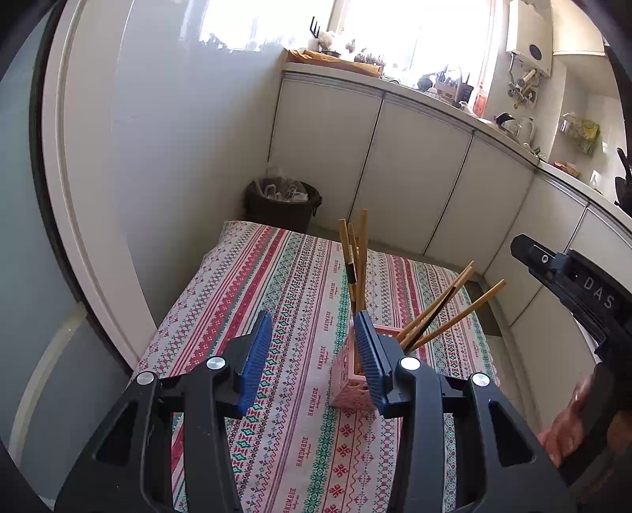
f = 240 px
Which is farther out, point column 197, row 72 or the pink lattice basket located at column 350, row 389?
point column 197, row 72
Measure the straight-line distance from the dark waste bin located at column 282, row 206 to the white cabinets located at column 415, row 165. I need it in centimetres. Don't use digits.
fifty-seven centimetres
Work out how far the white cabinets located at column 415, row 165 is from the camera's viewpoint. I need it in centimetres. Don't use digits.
eighty-nine centimetres
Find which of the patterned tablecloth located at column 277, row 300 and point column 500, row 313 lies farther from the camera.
point column 500, row 313
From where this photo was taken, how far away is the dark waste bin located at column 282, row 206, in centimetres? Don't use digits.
seventy-nine centimetres
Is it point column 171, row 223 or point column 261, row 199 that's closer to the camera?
point column 171, row 223
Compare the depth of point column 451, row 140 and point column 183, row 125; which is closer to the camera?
point column 183, row 125
